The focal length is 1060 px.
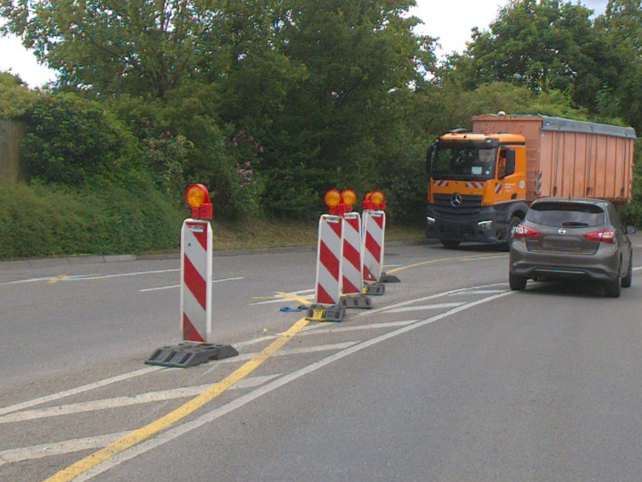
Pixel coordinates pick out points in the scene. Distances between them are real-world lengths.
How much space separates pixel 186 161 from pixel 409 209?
39.1 ft

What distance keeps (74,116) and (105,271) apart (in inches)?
183

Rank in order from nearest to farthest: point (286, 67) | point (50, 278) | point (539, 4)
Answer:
point (50, 278) → point (286, 67) → point (539, 4)

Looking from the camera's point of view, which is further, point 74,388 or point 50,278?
point 50,278

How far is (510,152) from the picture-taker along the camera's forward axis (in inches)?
1200

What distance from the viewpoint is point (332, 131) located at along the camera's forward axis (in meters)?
31.5

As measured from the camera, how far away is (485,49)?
51.0 metres

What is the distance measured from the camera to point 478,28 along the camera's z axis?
51394mm

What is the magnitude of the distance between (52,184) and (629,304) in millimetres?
12138

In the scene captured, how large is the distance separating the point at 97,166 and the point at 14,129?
1.91 meters

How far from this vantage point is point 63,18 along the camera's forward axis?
2490cm

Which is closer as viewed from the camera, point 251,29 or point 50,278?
point 50,278

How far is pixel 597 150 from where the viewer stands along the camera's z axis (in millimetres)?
33670

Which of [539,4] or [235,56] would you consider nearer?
[235,56]

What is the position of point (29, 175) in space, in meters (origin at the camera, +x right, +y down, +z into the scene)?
(-5.94, -1.29, 21.94)

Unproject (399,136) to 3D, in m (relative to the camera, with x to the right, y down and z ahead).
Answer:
(2.53, -3.20, 33.86)

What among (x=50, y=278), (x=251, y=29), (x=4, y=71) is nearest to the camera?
(x=50, y=278)

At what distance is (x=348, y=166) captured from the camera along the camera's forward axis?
105ft

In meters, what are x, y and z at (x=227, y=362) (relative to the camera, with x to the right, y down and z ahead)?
(-0.78, 0.97, 8.97)

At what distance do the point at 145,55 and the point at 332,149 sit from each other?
733 centimetres

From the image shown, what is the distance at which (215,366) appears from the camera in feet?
29.3

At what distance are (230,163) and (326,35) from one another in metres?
5.02

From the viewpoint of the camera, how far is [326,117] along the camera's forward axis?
1203 inches
